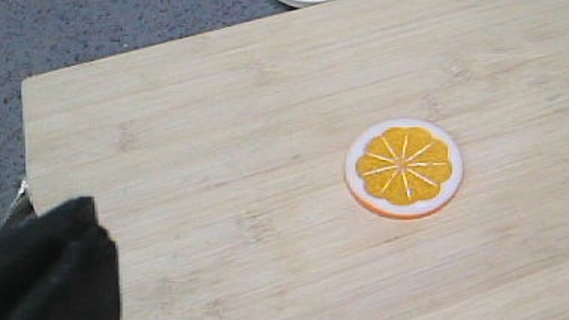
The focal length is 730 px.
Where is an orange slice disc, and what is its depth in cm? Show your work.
Pixel: (405, 163)
Endpoints: (345, 168), (461, 168)
Size in the image = 461 - 345 = 116 px
Physical size: about 5.6 cm
Distance from the camera = focal length * physical size / size in the image = 730 * 5.6 / 116 = 35.2 cm
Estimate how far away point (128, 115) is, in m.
0.38
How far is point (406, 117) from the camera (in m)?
0.38
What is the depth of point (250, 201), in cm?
34.4
